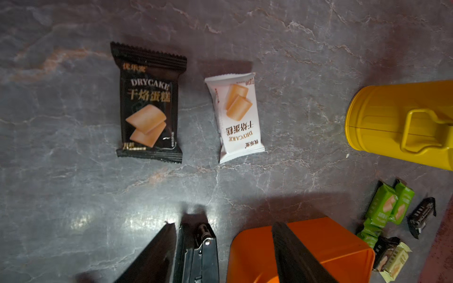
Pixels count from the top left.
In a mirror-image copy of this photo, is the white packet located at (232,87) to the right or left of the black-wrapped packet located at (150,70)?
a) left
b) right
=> a)
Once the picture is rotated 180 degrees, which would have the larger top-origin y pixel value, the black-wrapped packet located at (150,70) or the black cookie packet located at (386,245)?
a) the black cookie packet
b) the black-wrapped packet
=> b)
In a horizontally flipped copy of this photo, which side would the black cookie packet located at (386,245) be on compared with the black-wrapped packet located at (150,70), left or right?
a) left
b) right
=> a)
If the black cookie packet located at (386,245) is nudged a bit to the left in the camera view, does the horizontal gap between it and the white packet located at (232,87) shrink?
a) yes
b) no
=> a)
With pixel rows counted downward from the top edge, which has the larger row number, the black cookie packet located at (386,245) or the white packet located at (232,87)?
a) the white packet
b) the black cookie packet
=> b)
